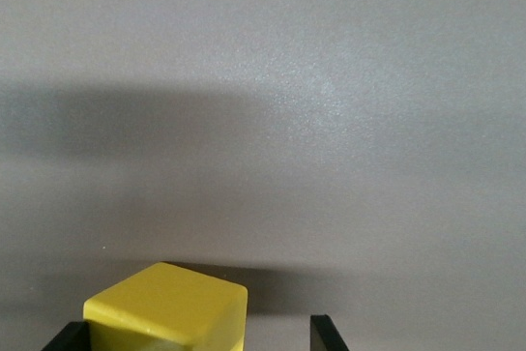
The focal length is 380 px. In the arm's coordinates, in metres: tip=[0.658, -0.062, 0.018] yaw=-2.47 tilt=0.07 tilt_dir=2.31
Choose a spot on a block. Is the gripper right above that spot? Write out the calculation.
Block: pixel (167, 346)
Going straight down, the gripper lands at: (201, 324)
Offset right in the image: about -0.010 m
Offset up in the image: about 0.012 m (measured in the arm's xy plane; from this camera angle, the point appears below the landing spot)
Image right, in the arm's axes = (cos(yaw), sin(yaw)) = (cos(-2.47), sin(-2.47)) = (-0.783, -0.622)
Image up, in the arm's axes = (-sin(yaw), cos(yaw)) = (0.622, -0.783)
Move = offset right * image right + offset up * image up = -0.010 * (-0.783, -0.622) + 0.012 * (0.622, -0.783) = (0.015, -0.003) m
Target = tip + move = (0.658, -0.062) + (0.015, -0.003) = (0.673, -0.065) m
Length of the move = sqrt(0.015^2 + (-0.003)^2) = 0.015 m
Lined up (within 0.02 m)? 0.015 < 0.02, so yes
